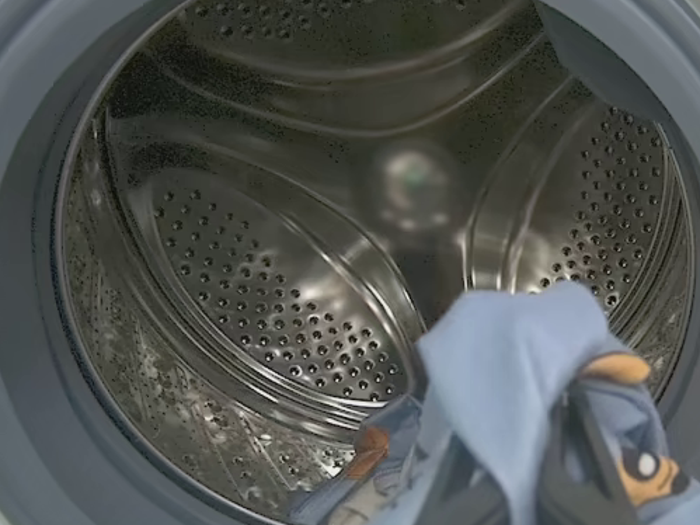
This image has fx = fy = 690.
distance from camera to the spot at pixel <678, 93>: 24 cm
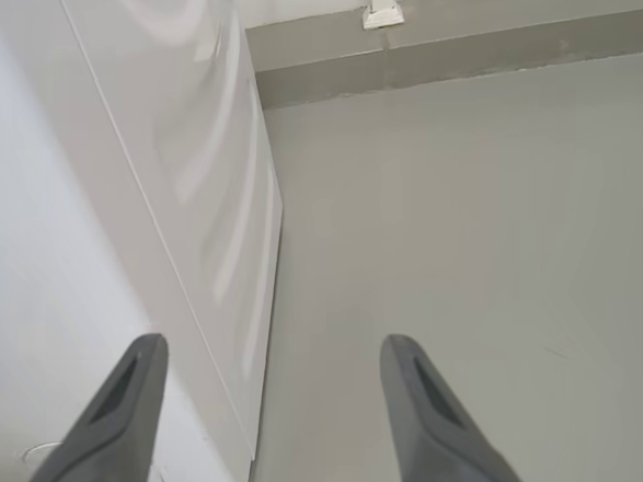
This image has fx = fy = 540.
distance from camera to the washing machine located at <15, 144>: 19 cm
